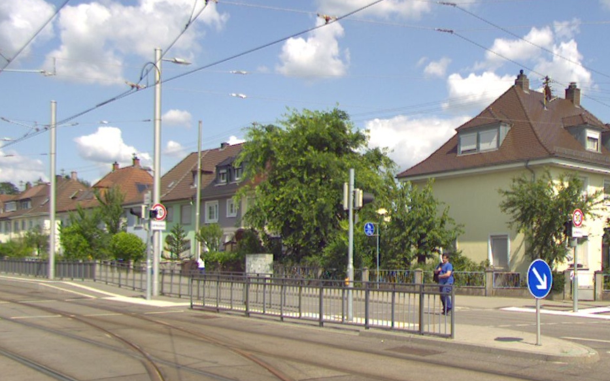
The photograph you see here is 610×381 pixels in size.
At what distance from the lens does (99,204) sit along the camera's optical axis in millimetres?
62856

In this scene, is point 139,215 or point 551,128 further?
point 551,128

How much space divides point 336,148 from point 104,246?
98.5ft

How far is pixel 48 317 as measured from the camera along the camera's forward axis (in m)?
15.7

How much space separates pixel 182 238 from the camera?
50.3m

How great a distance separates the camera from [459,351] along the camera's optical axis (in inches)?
385

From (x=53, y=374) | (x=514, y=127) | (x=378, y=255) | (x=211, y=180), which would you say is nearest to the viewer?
(x=53, y=374)

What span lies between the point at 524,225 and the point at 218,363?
20720 mm

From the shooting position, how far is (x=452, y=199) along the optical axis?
34.7 m

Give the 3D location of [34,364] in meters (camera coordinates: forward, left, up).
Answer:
(9.04, 3.67, -2.30)

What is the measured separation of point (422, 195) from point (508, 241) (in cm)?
486

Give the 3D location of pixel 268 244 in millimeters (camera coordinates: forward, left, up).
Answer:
(39056, 2134, -3165)

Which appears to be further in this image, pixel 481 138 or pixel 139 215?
pixel 481 138

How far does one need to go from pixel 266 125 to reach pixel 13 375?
31.0 metres

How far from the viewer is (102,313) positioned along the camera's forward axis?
669 inches

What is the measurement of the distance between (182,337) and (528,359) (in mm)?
6175

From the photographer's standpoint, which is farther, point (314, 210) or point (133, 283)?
point (314, 210)

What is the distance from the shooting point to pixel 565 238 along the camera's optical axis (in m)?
26.4

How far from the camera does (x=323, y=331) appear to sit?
1259 cm

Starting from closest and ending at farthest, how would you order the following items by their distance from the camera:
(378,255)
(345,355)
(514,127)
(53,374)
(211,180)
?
(53,374), (345,355), (378,255), (514,127), (211,180)

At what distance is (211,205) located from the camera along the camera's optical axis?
52.8 meters

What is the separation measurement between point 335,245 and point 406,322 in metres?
18.5

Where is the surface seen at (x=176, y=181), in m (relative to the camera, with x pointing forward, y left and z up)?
(60.06, 11.42, 0.71)
